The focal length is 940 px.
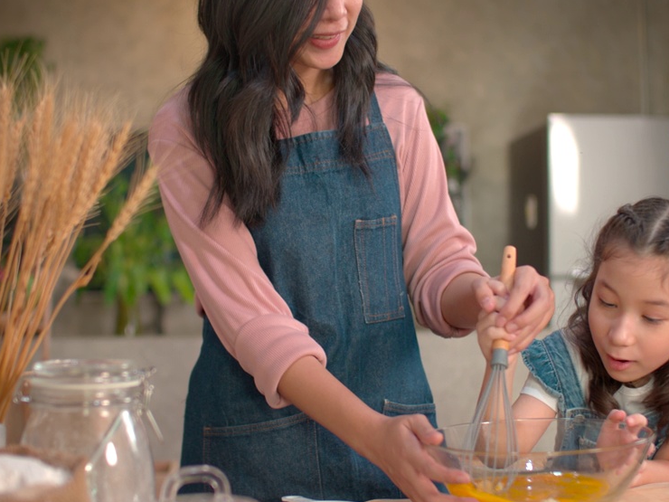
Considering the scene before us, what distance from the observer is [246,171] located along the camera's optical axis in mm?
1293

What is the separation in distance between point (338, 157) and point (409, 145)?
0.13 m

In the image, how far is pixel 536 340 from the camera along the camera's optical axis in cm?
151

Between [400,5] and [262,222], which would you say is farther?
[400,5]

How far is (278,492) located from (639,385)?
0.57 m

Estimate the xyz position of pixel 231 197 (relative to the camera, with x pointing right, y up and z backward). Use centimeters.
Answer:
(-14, 7, -130)

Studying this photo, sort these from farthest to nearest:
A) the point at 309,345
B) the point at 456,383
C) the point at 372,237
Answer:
1. the point at 456,383
2. the point at 372,237
3. the point at 309,345

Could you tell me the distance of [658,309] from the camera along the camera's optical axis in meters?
1.32

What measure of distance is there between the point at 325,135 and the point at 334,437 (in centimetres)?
44

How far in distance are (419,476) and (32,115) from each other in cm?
58

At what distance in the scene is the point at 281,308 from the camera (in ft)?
4.13

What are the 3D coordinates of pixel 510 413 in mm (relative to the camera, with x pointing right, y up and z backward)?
(210, -194, -1107)

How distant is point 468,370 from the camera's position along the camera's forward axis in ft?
11.8

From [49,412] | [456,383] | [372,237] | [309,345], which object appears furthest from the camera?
[456,383]

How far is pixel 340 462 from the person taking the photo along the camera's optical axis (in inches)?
53.3

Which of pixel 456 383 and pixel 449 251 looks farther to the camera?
pixel 456 383

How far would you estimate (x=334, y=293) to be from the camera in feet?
4.48

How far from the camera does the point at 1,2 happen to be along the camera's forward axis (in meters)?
5.05

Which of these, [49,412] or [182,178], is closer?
[49,412]

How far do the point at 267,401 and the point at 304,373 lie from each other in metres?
0.16

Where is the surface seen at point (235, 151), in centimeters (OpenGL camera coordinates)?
(-14, 14, -129)

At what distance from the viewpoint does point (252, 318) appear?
4.01 feet

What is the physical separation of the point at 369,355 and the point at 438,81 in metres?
4.04
